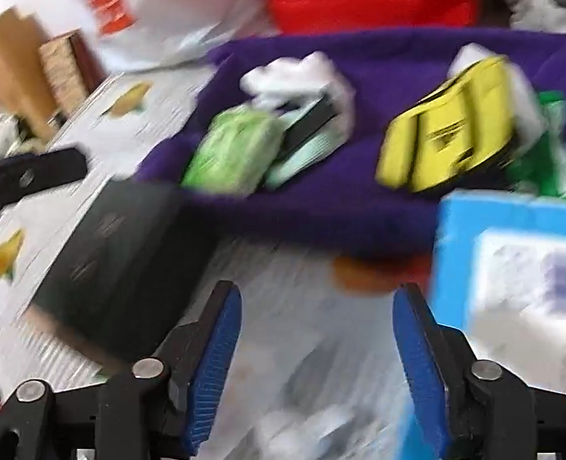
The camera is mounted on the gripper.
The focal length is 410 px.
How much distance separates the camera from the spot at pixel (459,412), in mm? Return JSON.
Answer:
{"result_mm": 67}
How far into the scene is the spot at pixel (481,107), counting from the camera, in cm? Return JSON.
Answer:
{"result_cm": 19.4}
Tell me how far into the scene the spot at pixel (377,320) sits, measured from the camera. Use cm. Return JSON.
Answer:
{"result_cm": 22.0}
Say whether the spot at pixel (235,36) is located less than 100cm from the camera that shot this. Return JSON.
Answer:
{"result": true}
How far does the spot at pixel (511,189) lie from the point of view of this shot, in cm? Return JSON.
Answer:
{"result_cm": 21.6}
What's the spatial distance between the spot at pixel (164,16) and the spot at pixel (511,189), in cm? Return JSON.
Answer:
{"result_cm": 38.4}
